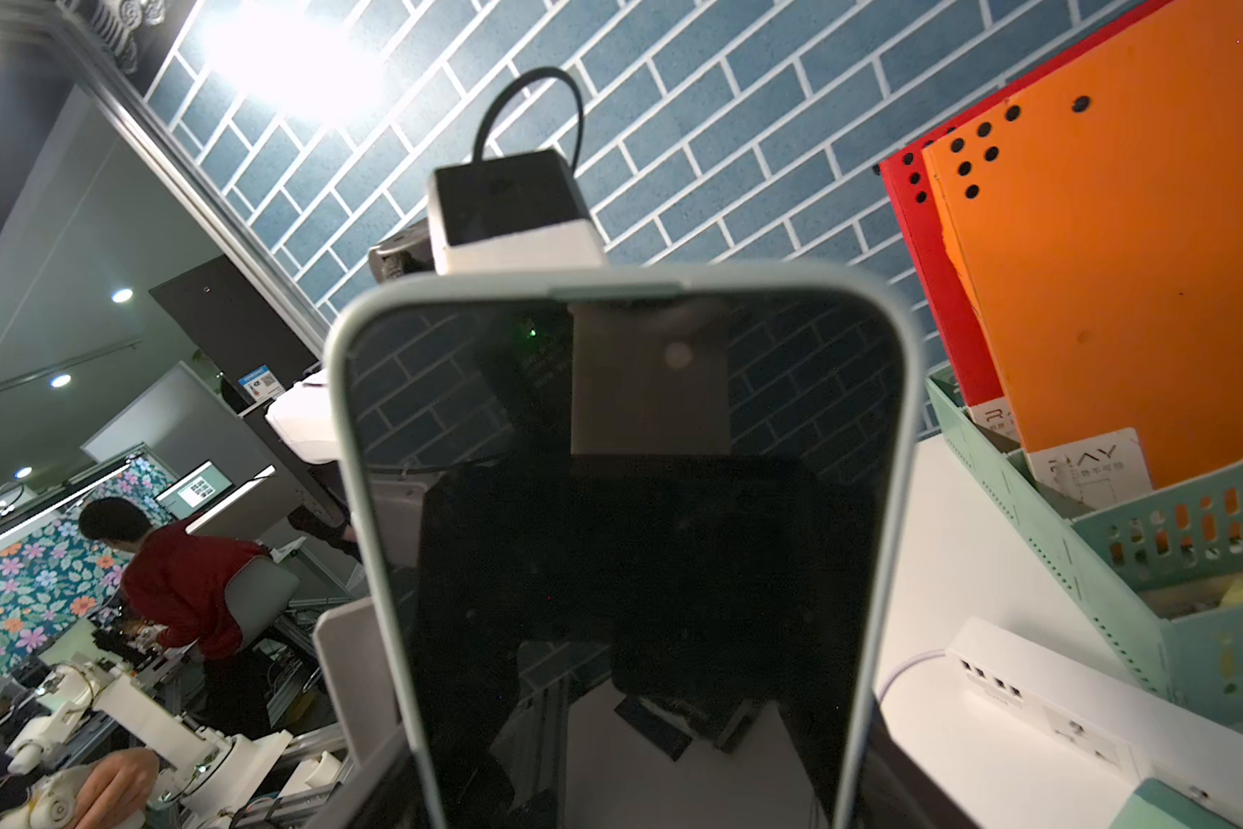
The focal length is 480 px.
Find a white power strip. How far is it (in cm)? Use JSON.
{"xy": [1133, 732], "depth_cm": 25.5}
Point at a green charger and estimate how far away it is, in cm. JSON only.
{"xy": [1161, 828], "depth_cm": 23.9}
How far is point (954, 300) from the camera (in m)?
0.402
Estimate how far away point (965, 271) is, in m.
0.335
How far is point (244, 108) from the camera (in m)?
0.569
